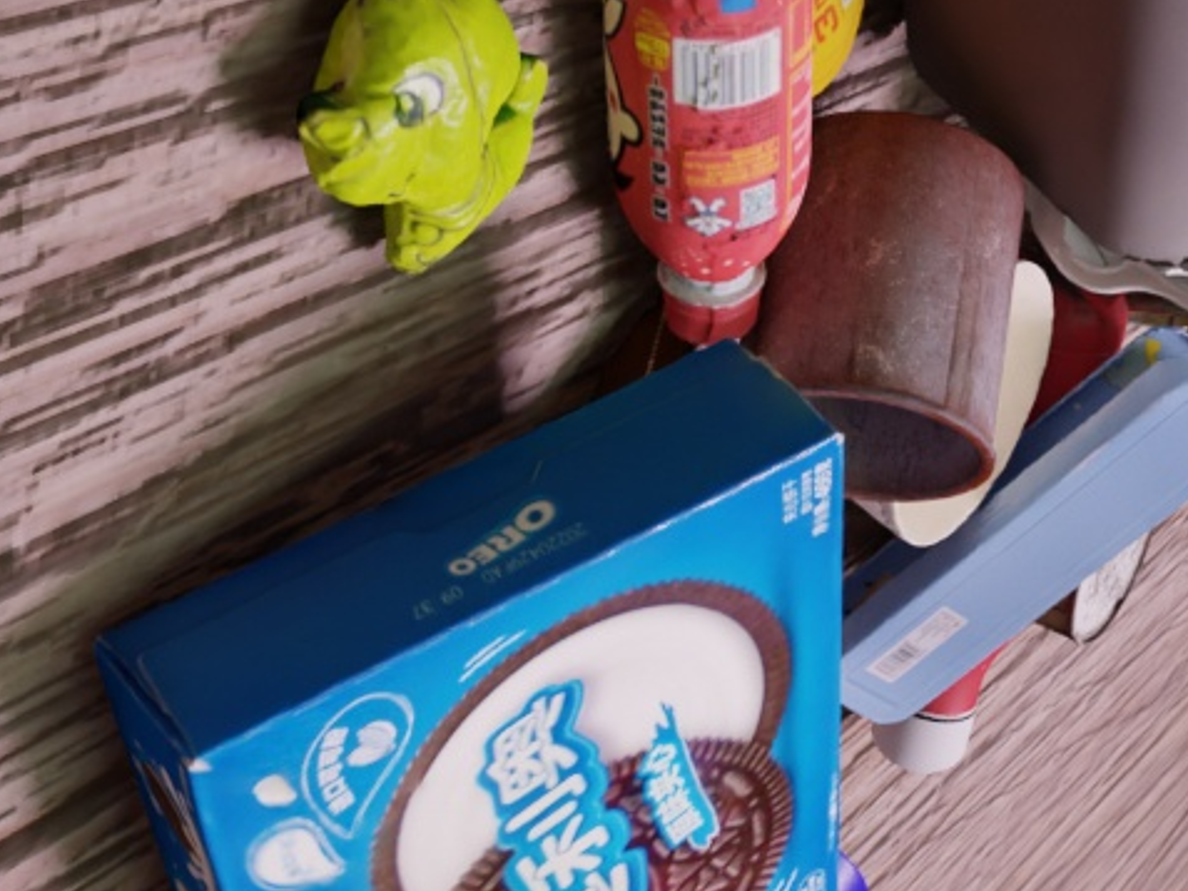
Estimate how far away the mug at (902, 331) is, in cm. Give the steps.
Edges: (885, 111), (885, 502)
Actual size across the view ≈ 13.2 cm
Size in pixels = 502 − 111 = 391 px
Focal length ≈ 2290 px
Distance from the camera = focal length × actual size ÷ size in pixels = 2290 × 13.2 ÷ 391 = 77.3 cm
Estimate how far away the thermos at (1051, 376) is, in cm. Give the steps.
Edges: (1055, 276), (876, 744)
Actual size across the view ≈ 21.6 cm
Size in pixels = √((1055 − 876)² + (744 − 276)²) = 501 px
Distance from the camera = focal length × actual size ÷ size in pixels = 2290 × 21.6 ÷ 501 = 98.7 cm
